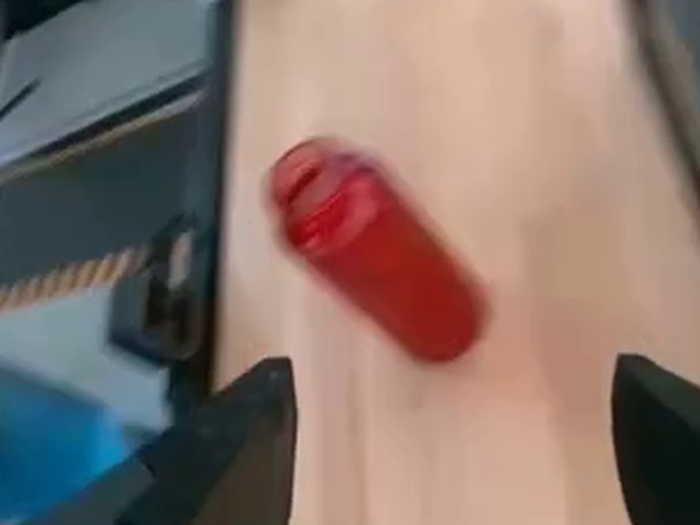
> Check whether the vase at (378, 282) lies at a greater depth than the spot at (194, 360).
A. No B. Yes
A
